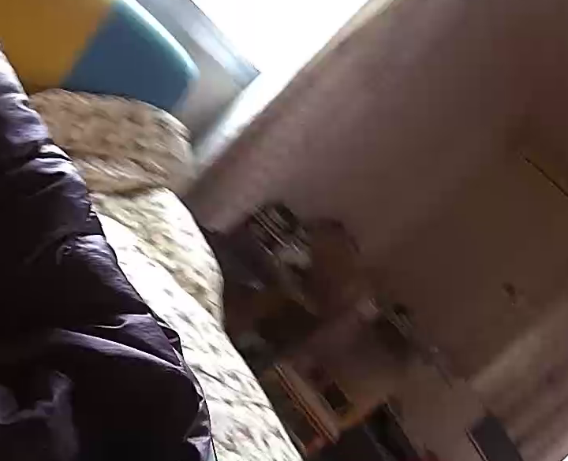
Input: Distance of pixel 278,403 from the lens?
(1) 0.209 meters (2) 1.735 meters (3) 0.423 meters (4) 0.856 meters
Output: (2)
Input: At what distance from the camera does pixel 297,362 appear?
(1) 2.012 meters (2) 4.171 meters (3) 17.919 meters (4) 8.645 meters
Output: (1)
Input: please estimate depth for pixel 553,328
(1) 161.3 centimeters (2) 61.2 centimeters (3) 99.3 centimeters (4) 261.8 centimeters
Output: (4)
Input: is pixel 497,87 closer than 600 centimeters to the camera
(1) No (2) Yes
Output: (2)
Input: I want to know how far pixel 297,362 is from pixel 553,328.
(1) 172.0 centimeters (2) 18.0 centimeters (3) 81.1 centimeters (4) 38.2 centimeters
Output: (1)
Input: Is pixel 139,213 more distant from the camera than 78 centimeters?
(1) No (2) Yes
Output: (2)
